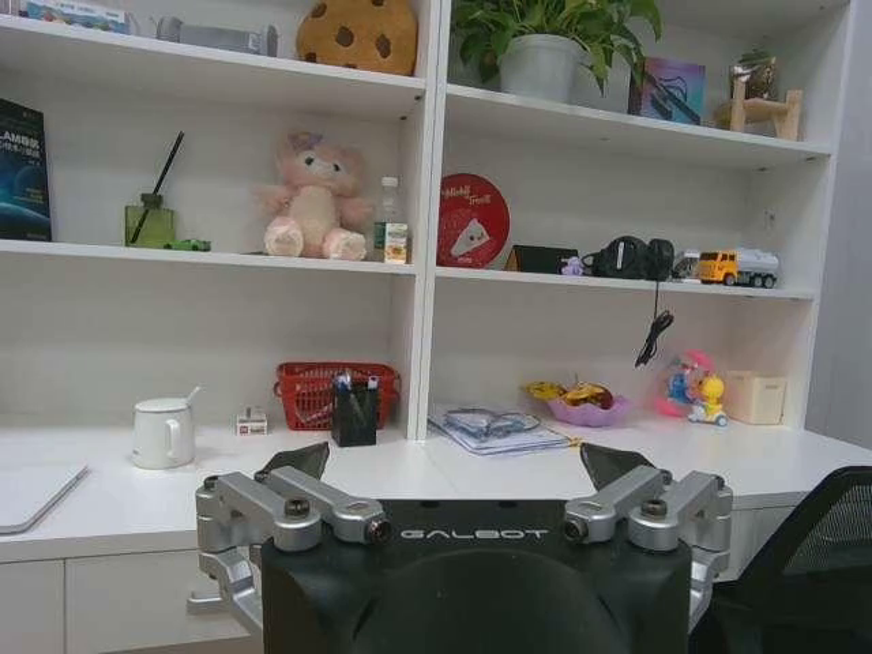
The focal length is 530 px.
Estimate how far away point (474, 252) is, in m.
1.224
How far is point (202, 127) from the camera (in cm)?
111.7
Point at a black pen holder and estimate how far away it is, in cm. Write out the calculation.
Location: (356, 408)
Edge pixels: (332, 413), (376, 415)
Size in pixels = √((376 - 332)² + (415 - 413)²) = 44 px
Physical size ≈ 8.2 cm
Distance from the camera = focal length × physical size / size in pixels = 530 × 8.2 / 44 = 98.8 cm
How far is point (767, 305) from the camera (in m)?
1.409
